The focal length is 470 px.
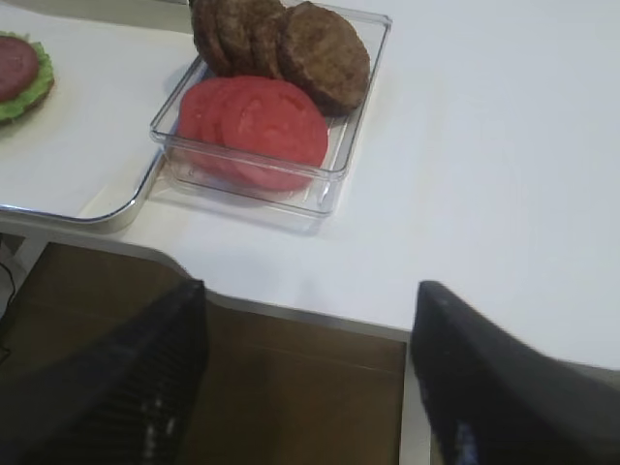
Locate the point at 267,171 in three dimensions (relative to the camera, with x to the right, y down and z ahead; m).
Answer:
(-0.029, -0.030, 0.305)

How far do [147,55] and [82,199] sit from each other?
16.2 centimetres

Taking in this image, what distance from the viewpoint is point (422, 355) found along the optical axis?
11.3cm

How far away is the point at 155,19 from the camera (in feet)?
1.476

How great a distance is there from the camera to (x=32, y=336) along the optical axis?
3.619 feet

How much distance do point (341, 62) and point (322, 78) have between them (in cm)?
3.1

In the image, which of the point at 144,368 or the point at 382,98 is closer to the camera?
the point at 144,368

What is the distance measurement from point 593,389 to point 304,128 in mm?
284

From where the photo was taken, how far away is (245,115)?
31.1 cm

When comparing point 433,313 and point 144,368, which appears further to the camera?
point 433,313

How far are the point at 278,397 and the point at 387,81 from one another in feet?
2.684

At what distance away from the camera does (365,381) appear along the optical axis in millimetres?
1065

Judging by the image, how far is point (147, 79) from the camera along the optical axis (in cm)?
39.9

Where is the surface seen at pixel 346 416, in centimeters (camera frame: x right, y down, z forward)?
(7.3, 42.5, 102.2)

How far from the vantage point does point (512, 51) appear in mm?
452

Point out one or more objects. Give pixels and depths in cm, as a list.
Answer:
- hamburger (18, 73): 35.9 cm

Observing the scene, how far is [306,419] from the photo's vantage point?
1015 mm

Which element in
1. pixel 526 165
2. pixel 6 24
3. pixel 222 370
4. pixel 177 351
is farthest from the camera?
pixel 222 370
